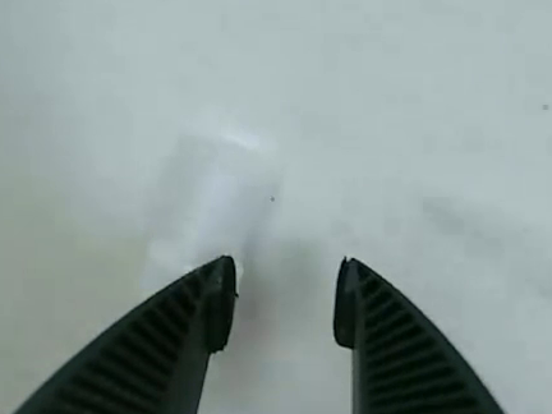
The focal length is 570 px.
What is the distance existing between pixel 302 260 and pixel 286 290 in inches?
0.40

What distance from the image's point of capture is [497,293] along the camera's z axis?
155 mm

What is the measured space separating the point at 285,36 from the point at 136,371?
8.8cm

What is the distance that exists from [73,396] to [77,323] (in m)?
0.083

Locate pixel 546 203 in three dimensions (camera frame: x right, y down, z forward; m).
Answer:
(0.069, -0.001, 0.149)

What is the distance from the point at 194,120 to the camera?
15.1 cm

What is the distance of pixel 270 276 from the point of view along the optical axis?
15.9 centimetres

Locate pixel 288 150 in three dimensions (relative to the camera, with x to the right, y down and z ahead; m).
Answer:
(0.003, -0.015, 0.151)

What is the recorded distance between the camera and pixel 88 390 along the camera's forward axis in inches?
3.65

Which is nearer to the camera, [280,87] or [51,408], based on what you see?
[51,408]

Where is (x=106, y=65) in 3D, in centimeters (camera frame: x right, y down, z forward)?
(-4.4, -3.7, 15.0)

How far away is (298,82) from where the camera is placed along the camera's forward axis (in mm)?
147

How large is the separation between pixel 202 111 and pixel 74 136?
0.117 feet

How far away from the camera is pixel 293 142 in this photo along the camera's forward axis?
15.0 centimetres

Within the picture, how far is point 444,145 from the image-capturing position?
14.8cm

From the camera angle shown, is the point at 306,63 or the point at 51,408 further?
the point at 306,63

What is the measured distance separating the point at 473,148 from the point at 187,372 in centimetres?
9.0

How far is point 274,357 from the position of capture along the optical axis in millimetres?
165

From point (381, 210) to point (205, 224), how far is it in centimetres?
4.8

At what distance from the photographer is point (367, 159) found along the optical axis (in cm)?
15.0
